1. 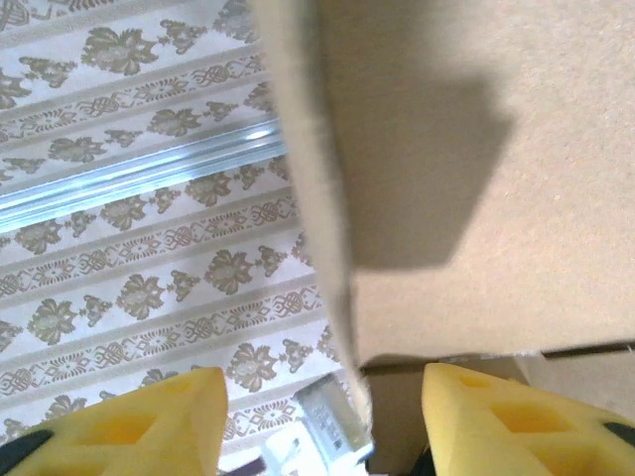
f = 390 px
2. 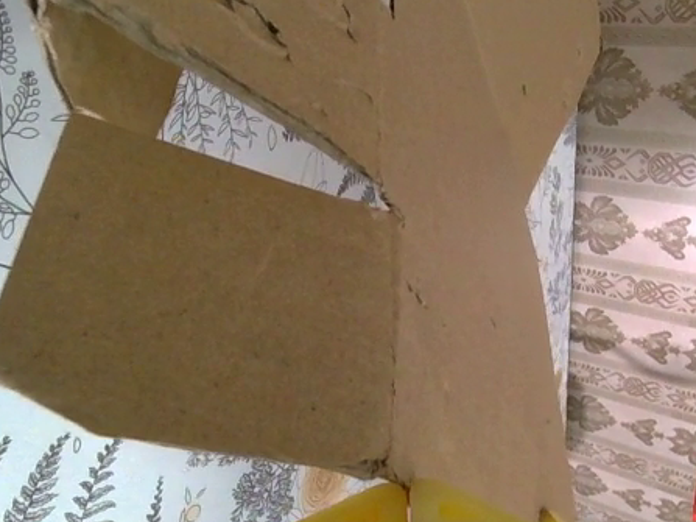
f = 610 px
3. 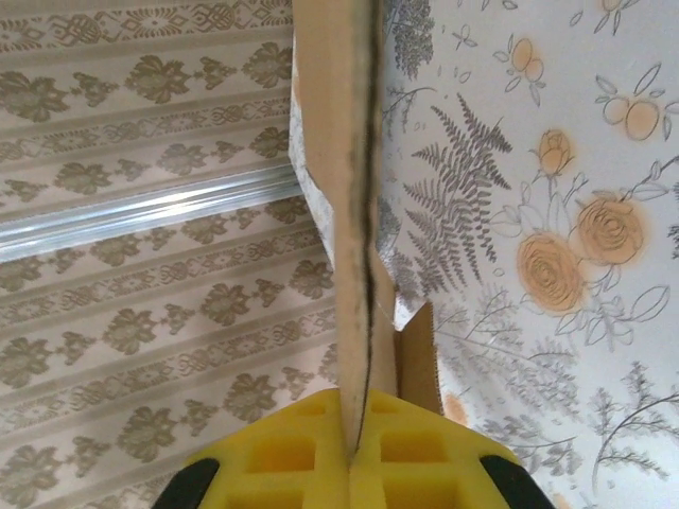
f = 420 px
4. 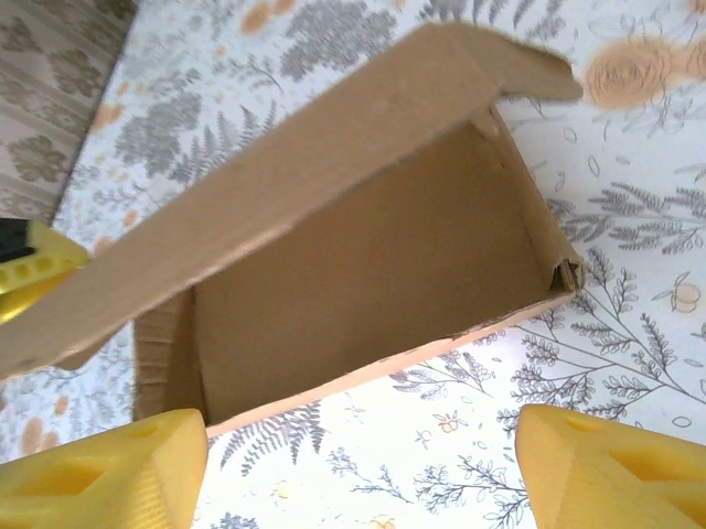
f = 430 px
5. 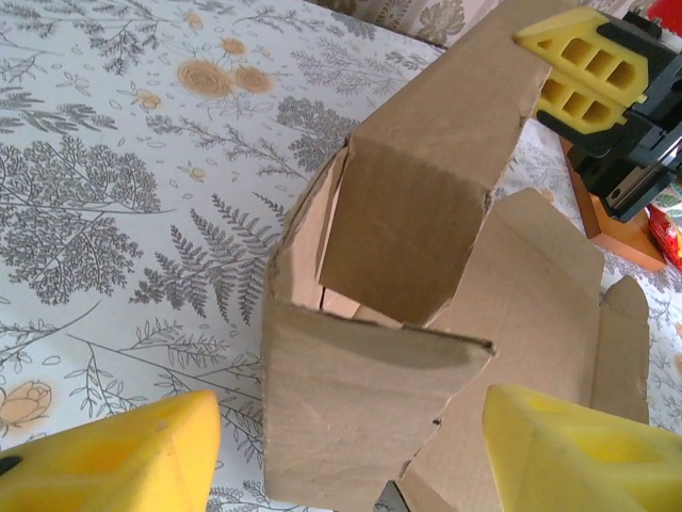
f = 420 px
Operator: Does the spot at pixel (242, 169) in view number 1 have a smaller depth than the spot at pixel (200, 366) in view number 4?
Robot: No
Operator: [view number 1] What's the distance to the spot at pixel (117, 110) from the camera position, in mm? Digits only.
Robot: 466
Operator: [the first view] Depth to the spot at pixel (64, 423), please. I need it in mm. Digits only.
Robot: 67
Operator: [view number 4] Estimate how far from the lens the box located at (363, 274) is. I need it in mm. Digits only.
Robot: 283
